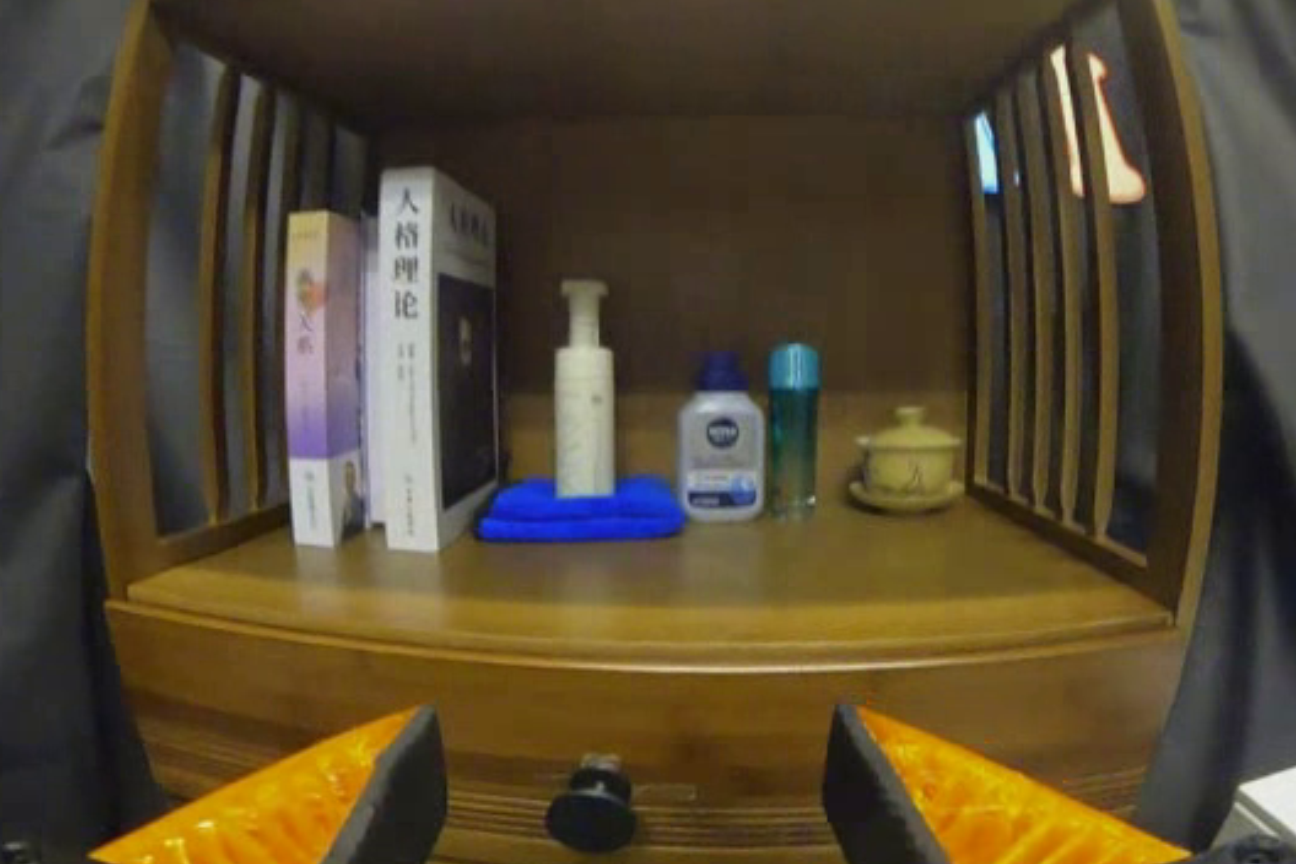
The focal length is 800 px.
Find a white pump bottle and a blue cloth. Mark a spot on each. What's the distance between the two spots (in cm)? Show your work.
White pump bottle: pixel (582, 362), depth ≈ 57.3 cm
Blue cloth: pixel (636, 509), depth ≈ 52.3 cm
Gap across the image ≈ 12.0 cm
Depth gap = 57.3 - 52.3 = 5.0 cm
Straight-line distance = √(gap across the image² + depth gap²) = √(12.0² + 5.0²) = 13.0 cm
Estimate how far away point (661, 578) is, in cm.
43.1
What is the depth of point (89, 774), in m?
0.690
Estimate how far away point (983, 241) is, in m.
0.624
